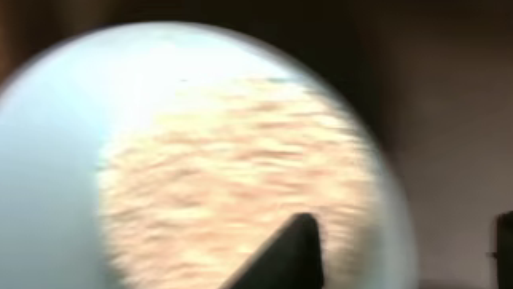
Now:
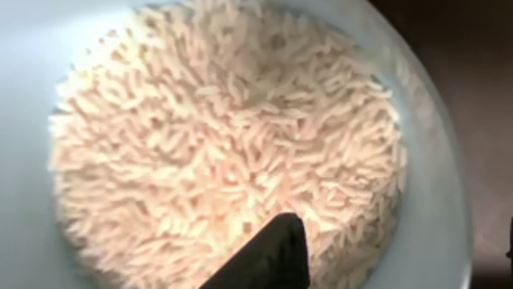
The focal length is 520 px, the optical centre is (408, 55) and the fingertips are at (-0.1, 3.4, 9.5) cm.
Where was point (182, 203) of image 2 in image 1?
[198, 237]
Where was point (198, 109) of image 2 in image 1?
[211, 161]
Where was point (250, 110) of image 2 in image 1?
[252, 161]
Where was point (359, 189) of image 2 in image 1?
[338, 223]
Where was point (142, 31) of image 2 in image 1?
[173, 100]
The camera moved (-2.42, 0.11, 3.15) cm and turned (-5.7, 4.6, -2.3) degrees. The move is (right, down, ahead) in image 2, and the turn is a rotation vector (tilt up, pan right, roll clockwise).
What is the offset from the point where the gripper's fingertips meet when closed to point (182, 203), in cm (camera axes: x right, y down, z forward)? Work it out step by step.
Match in image 1: (198, 237)
Lens distortion: small
Corrected for the turn = (198, 237) rotated by (5.7, -4.6, 2.3) degrees = (148, 177)
Shift in x = 148 - 182 = -34 px
Pixels from centre = 148 - 408 = -260 px
Depth = (focal length × move right - pixels from centre × move ahead) / shift = (520 × (-2.42) - (-260) × 3.15) / (-34) = (-1258.4 - (-819)) / (-34) = -439.4 / (-34) = 12.9 cm
Right of the camera = (x - centre x) × depth / focal length = (182 - 408) × 12.9 / 520 = -5.6 cm
Down from the camera = (y - centre y) × depth / focal length = (203 - 55) × 12.9 / 520 = 3.7 cm
Offset = (right, down, depth) - fingertips = (-5.6, 3.7, 12.9) - (-0.1, 3.4, 9.5) = (-5.5, 0.3, 3.4) cm
Between the fingers? no
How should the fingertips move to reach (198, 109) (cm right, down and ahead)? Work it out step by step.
Match in image 1: (211, 161)
Lens distortion: small
Corrected for the turn = (211, 161) rotated by (5.7, -4.6, 2.3) degrees = (162, 102)
Shift in x = 162 - 198 = -36 px
Pixels from centre = 162 - 408 = -246 px
Depth = (focal length × move right - pixels from centre × move ahead) / shift = (520 × (-2.42) - (-246) × 3.15) / (-36) = (-1258.4 - (-774.9)) / (-36) = -483.5 / (-36) = 13.4 cm
Right of the camera = (x - centre x) × depth / focal length = (198 - 408) × 13.4 / 520 = -5.4 cm
Down from the camera = (y - centre y) × depth / focal length = (109 - 55) × 13.4 / 520 = 1.4 cm
Offset = (right, down, depth) - fingertips = (-5.4, 1.4, 13.4) - (-0.1, 3.4, 9.5) = (-5.3, -2.0, 3.9) cm
Between the fingers? no
